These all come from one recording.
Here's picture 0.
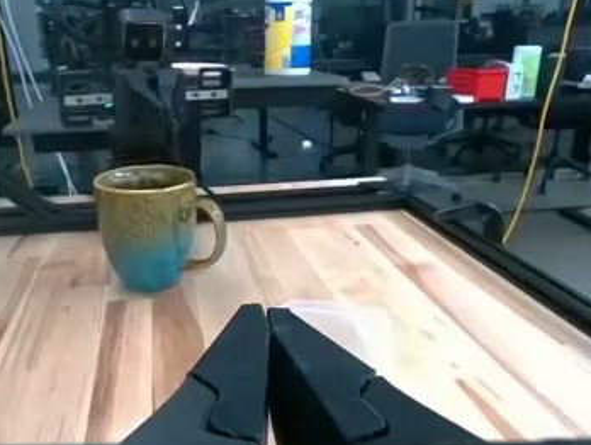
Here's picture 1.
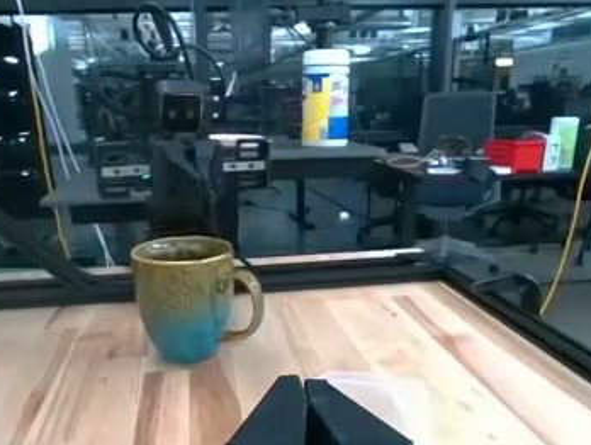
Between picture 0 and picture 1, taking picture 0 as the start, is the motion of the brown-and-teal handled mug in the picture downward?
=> yes
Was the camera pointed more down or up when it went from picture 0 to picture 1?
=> up
